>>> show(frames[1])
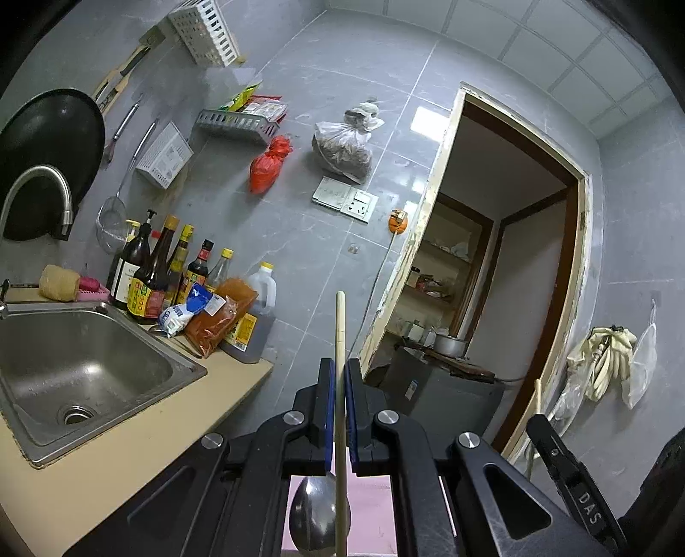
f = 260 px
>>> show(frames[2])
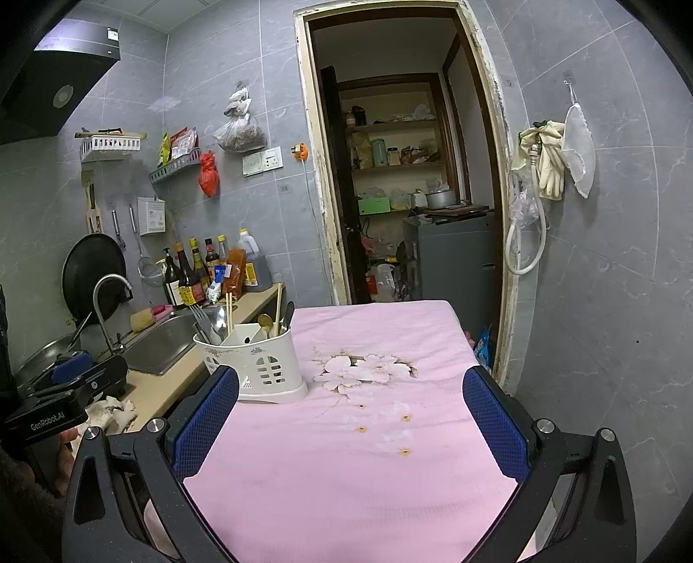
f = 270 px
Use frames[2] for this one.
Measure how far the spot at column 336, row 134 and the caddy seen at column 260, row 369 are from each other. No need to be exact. approx. 67 in
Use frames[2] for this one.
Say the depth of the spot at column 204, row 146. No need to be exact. approx. 36 in
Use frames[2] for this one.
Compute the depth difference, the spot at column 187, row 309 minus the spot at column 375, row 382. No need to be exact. approx. 20 in
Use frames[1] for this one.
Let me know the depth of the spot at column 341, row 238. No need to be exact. approx. 28 in
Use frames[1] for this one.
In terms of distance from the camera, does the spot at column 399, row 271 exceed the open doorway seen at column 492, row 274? no
